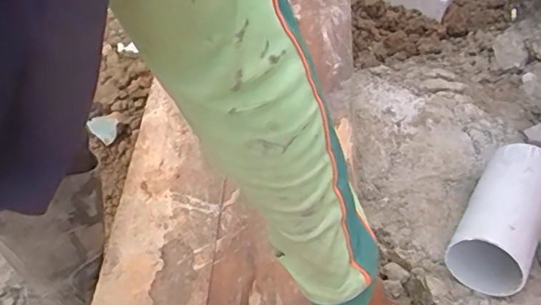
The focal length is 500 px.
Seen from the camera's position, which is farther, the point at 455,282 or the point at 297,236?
the point at 455,282

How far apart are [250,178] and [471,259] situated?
1.119 ft

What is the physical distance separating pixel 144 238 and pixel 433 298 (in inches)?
16.30

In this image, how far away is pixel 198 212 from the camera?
2.398 ft

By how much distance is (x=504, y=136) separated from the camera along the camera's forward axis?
73.4 centimetres

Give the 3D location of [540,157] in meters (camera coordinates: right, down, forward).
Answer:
(0.351, 0.006, 0.626)

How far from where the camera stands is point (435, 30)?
1.136 metres

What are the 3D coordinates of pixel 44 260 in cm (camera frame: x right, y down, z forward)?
(-30.0, 14.4, 68.5)

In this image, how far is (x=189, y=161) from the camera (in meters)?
0.796

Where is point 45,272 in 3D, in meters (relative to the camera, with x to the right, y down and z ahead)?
(-0.307, 0.164, 0.705)

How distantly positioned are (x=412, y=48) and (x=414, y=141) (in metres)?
0.434

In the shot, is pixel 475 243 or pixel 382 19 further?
pixel 382 19

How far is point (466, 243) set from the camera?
55.6 cm

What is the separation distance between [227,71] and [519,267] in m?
0.412

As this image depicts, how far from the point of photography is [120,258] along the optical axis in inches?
29.07

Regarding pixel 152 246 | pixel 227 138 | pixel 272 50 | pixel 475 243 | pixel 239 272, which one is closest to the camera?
pixel 272 50

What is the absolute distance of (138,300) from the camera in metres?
0.685

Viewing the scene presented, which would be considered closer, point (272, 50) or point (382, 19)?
point (272, 50)

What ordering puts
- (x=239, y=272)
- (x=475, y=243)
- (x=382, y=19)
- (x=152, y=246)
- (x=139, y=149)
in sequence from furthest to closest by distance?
1. (x=382, y=19)
2. (x=139, y=149)
3. (x=152, y=246)
4. (x=239, y=272)
5. (x=475, y=243)

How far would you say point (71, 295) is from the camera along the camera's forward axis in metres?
0.764

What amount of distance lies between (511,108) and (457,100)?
0.098 m

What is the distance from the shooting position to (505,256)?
525 mm

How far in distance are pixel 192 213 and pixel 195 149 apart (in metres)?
0.115
